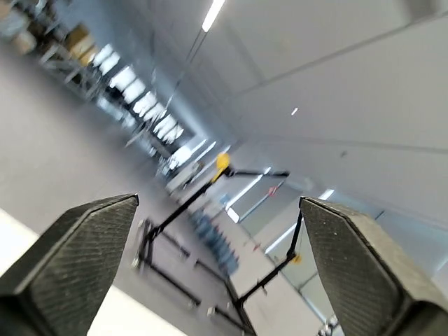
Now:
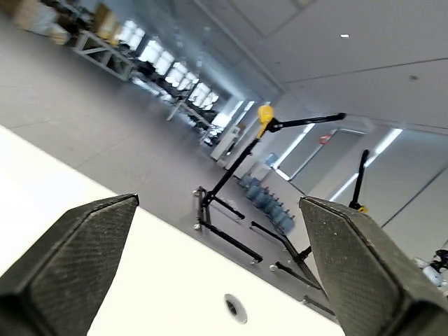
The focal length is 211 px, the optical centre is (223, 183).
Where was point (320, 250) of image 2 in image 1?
on the gripper
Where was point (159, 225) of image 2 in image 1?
hidden
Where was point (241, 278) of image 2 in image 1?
out of view
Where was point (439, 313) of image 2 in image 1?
on the gripper
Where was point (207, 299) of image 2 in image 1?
out of view
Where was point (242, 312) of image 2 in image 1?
out of view
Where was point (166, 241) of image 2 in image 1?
hidden
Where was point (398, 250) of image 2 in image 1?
on the gripper
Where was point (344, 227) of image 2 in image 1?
on the gripper
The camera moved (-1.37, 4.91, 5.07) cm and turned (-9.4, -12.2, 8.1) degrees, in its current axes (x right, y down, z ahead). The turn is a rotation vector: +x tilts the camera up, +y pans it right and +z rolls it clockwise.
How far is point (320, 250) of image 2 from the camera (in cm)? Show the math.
Match in image 1: it moves with the camera, so can't triangulate
Depth ~ 8.1 cm
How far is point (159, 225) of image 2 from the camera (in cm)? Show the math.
Match in image 1: hidden, so can't triangulate
Depth ~ 44.5 cm
